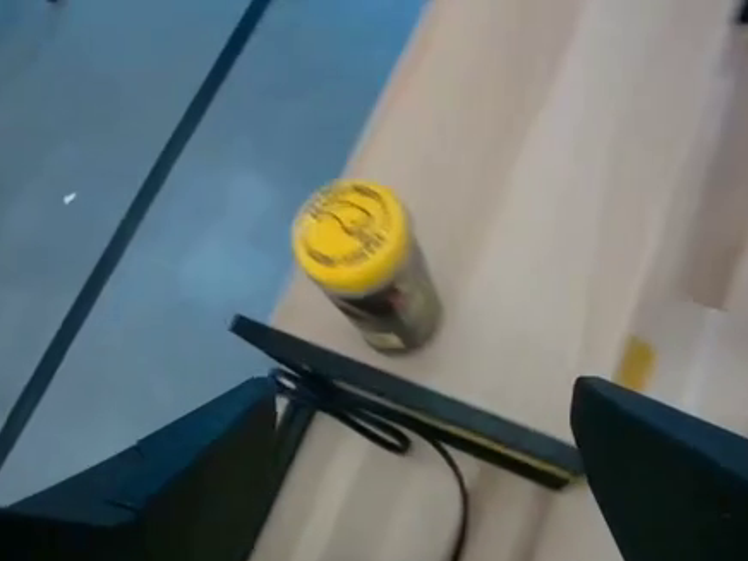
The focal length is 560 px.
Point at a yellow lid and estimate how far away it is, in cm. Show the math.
Position in the image: (364, 263)
Edges: (311, 277), (393, 194)
Span in pixels = √((393 − 311)² + (277 − 194)²) = 117 px
Physical span ≈ 4.8 cm
Depth = focal length × physical span ÷ span in pixels = 560 × 4.8 ÷ 117 = 23.0 cm
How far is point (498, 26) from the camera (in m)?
0.38
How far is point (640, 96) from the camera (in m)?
0.33
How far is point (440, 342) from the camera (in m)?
0.31
